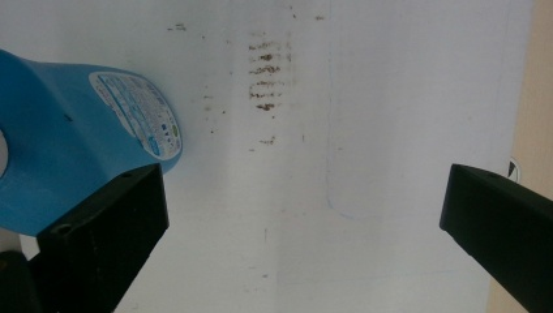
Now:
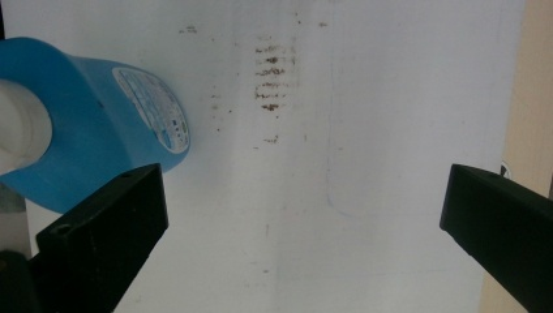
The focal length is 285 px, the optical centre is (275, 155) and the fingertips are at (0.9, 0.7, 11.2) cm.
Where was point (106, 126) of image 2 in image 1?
[76, 142]
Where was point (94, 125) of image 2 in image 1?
[62, 141]
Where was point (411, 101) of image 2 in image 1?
[414, 97]
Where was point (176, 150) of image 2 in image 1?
[166, 156]
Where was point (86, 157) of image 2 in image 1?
[55, 175]
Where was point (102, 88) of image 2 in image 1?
[73, 97]
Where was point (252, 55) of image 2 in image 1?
[245, 52]
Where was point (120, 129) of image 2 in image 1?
[93, 144]
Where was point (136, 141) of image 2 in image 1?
[114, 153]
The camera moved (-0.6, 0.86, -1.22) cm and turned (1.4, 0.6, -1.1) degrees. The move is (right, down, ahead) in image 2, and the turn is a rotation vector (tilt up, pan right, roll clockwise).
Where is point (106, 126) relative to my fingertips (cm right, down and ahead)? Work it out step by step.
Match in image 1: (76, 142)
Lens distortion: small
With the camera's turn undone = (76, 142) rotated by (-1.4, -0.6, 1.1) degrees = (72, 145)
Shift in x = 72 - 106 = -34 px
Pixels from centre = 72 - 275 = -203 px
Depth = (focal length * move right - pixels from centre * move ahead) / shift = (285 * (-0.6) - (-203) * (-1.22)) / (-34) = (-171 - 247.66) / (-34) = -418.66 / (-34) = 12.3 cm
Right of the camera = (x - centre x) * depth / focal length = (106 - 275) * 12.3 / 285 = -7.3 cm
Down from the camera = (y - centre y) * depth / focal length = (126 - 155) * 12.3 / 285 = -1.3 cm
From the fingertips = (right, down, depth) - fingertips = (-7.3, -1.3, 12.3) - (0.9, 0.7, 11.2) = (-8.2, -2.0, 1.1) cm
If I closed now, would that point be between the fingertips? no
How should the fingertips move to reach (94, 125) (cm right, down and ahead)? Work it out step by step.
Match in image 1: (62, 141)
Lens distortion: small
With the camera's turn undone = (62, 141) rotated by (-1.4, -0.6, 1.1) degrees = (58, 144)
Shift in x = 58 - 94 = -36 px
Pixels from centre = 58 - 275 = -217 px
Depth = (focal length * move right - pixels from centre * move ahead) / shift = (285 * (-0.6) - (-217) * (-1.22)) / (-36) = (-171 - 264.74) / (-36) = -435.74 / (-36) = 12.1 cm
Right of the camera = (x - centre x) * depth / focal length = (94 - 275) * 12.1 / 285 = -7.7 cm
Down from the camera = (y - centre y) * depth / focal length = (125 - 155) * 12.1 / 285 = -1.3 cm
From the fingertips = (right, down, depth) - fingertips = (-7.7, -1.3, 12.1) - (0.9, 0.7, 11.2) = (-8.6, -2.0, 0.9) cm
If I closed now, would that point be between the fingertips? no
